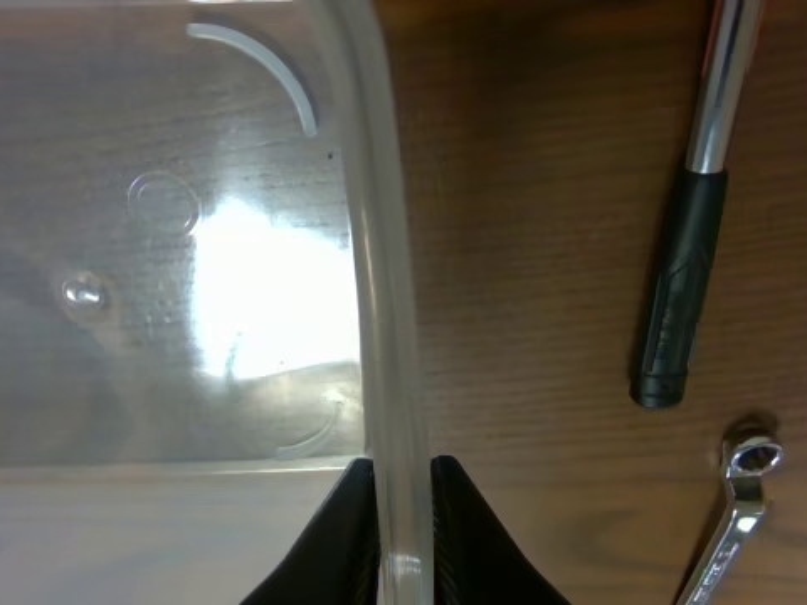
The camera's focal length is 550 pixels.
What movement along the gripper's own three axes takes its tips to the screwdriver? [millimeters] Digits only. Use signs: + is left and down and forward.

(-81, -30, 72)

Compute the distance along the gripper's forward axis from the finger tips to the container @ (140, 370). [millimeters] Digits only.

84

Sideways adjustment for the container? [millimeters] Digits only. Use signs: + is left.

86

how far is the hand from the wrench at the finger tips
[millimeters] Digits only.

172

